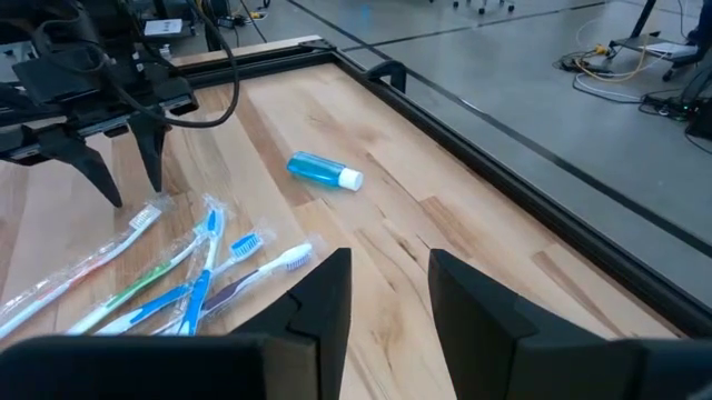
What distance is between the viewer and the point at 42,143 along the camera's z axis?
1.084ft

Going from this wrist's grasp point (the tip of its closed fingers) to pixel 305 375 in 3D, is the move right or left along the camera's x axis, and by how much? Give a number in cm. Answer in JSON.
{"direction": "left", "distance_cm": 1.8}

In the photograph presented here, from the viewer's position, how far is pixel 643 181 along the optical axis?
1.818 m

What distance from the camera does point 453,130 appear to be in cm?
49.0

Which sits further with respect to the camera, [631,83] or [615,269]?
[631,83]

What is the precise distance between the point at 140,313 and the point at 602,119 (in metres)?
2.754

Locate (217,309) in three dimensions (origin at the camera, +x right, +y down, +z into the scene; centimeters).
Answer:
(-11.5, 8.9, 29.8)

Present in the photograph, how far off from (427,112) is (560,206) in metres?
0.233

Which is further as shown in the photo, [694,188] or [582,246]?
[694,188]

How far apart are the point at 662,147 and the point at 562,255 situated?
2.342 m

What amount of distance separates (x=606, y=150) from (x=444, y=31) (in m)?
2.268

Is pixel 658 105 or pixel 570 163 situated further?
pixel 658 105

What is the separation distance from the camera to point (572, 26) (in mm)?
3757

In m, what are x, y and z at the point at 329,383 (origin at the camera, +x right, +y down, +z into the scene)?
(-0.005, 0.036, 0.070)

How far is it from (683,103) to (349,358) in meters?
3.027

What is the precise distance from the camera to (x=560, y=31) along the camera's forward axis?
3.619 metres

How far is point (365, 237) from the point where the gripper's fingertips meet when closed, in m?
0.259

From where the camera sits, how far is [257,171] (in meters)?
0.452

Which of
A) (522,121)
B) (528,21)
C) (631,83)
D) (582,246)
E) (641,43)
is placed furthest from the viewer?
(528,21)

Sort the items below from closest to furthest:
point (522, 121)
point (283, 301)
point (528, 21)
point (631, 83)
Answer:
point (283, 301) → point (522, 121) → point (631, 83) → point (528, 21)

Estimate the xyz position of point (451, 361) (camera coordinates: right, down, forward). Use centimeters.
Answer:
(2.3, 3.8, 8.6)

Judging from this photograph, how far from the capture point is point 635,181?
1818 mm

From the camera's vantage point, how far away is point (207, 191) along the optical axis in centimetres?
42.3

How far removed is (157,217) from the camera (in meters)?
0.388

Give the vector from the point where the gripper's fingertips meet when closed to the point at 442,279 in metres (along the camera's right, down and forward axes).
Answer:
(0.011, 0.001, -0.019)

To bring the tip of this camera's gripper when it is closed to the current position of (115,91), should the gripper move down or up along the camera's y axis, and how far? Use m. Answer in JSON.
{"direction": "up", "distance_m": 0.121}

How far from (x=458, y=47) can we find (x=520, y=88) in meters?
0.924
